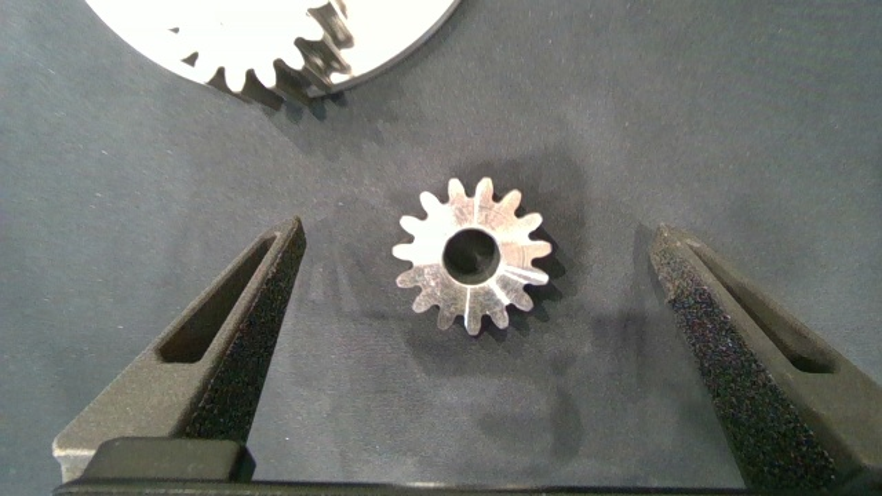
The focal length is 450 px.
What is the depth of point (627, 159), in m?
0.139
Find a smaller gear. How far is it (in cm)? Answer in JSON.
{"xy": [485, 233], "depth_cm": 12.4}
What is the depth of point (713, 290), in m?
0.094
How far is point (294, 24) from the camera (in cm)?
11.0
